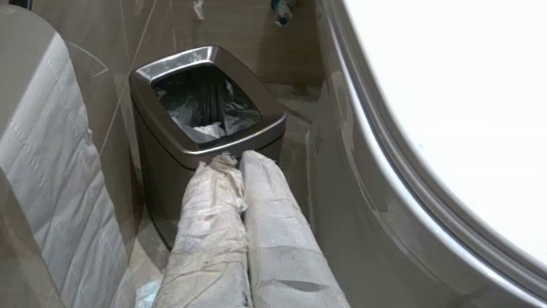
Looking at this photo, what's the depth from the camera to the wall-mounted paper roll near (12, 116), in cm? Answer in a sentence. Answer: The distance from the camera to the wall-mounted paper roll near (12, 116) is 24.6 cm.
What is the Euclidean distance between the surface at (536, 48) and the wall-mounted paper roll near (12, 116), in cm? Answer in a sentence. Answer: Between the surface at (536, 48) and the wall-mounted paper roll near (12, 116), the distance is 53.7 cm.
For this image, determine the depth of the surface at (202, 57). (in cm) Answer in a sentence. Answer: In camera coordinates, the surface at (202, 57) has a depth of 80.7 cm.
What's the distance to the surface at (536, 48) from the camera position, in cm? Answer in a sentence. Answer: The surface at (536, 48) appears at a camera distance of 59.3 cm.
